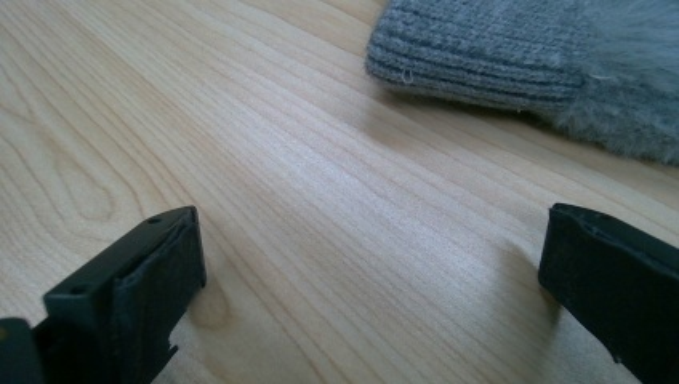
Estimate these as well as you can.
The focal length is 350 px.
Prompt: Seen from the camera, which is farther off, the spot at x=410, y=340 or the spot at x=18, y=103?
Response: the spot at x=18, y=103

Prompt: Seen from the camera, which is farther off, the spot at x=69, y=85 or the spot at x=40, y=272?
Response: the spot at x=69, y=85

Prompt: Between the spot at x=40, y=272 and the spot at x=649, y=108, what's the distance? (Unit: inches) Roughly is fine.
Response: around 7 inches

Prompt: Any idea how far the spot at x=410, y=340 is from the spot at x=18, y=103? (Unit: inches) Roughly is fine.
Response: around 6 inches

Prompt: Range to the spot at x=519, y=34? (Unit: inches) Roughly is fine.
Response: around 4 inches

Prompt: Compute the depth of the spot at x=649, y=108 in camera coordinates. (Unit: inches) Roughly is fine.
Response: around 4 inches

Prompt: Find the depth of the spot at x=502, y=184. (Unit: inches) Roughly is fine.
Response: around 4 inches

